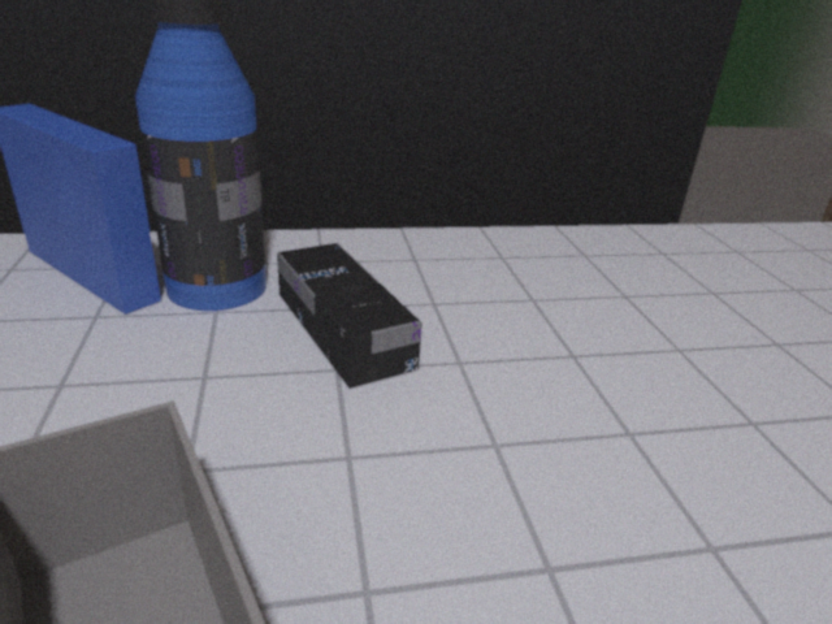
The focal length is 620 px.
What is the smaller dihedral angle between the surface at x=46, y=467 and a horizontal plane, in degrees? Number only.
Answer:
90
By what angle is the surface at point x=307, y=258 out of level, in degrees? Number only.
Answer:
0
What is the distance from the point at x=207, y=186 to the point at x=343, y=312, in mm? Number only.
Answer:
90
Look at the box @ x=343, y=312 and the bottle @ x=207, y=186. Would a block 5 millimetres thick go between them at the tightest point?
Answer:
yep
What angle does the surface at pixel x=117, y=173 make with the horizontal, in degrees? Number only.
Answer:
90
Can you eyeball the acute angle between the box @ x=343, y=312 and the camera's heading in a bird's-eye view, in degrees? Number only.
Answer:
31
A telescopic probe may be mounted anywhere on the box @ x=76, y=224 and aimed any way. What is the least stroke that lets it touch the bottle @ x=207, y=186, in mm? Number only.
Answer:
4
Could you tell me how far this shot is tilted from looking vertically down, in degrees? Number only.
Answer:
61
